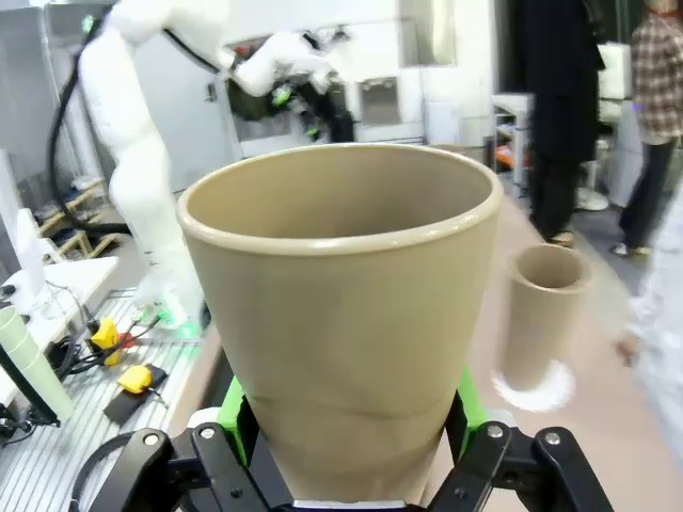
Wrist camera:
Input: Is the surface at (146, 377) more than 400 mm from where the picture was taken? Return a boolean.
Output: true
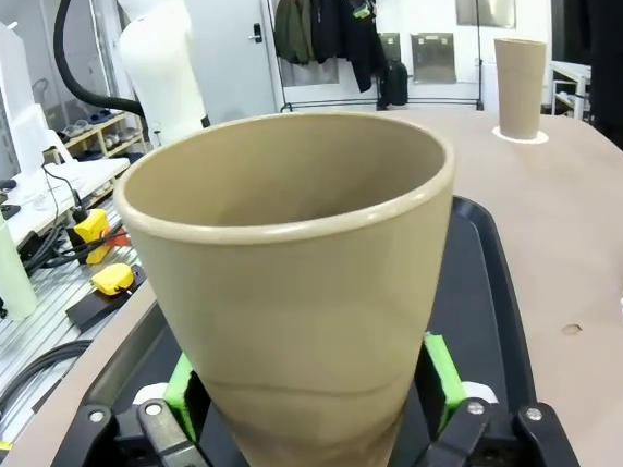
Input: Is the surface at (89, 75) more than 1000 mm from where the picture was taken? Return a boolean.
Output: true
